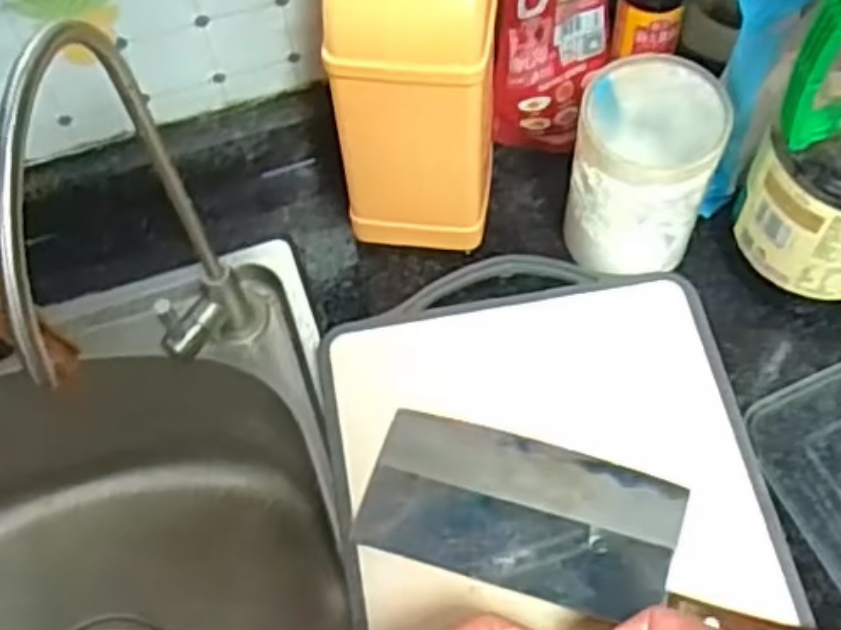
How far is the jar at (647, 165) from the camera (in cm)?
58.8
